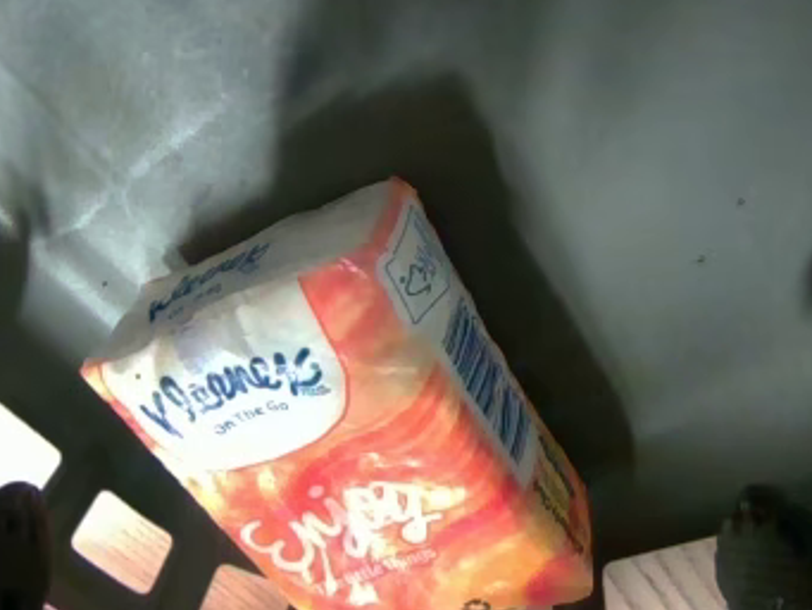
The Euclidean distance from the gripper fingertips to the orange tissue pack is two centimetres.
